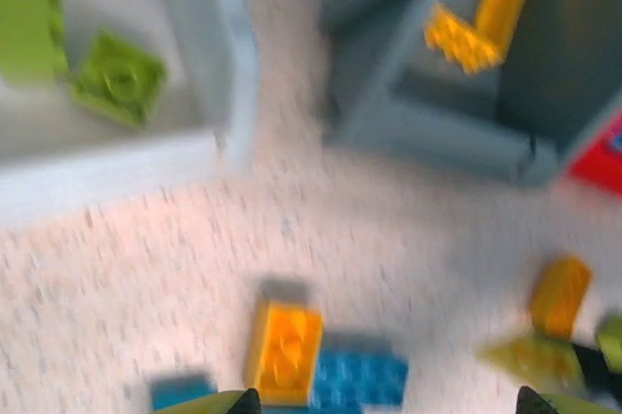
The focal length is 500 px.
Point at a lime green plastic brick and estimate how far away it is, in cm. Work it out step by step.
Position in the image: (118, 82)
Edge pixels: (104, 114), (137, 48)
Size in pixels = √((137 - 104)² + (114 - 48)²) = 74 px
Physical size ≈ 3.3 cm
Distance = focal length × physical size / size in pixels = 500 × 3.3 / 74 = 22.3 cm
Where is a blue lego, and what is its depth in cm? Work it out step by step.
Position in the image: (350, 378)
Edge pixels: (359, 352), (359, 405)
Size in pixels = 405 - 352 = 53 px
Physical size ≈ 3.0 cm
Distance = focal length × physical size / size in pixels = 500 × 3.0 / 53 = 28.3 cm
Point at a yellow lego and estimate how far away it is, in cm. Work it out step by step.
Position in the image: (284, 349)
Edge pixels: (273, 405), (292, 305)
Size in pixels = √((292 - 273)² + (405 - 305)²) = 102 px
Physical size ≈ 5.3 cm
Distance = focal length × physical size / size in pixels = 500 × 5.3 / 102 = 26.0 cm
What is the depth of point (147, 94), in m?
0.226
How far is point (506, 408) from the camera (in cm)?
38.0
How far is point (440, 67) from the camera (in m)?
0.335
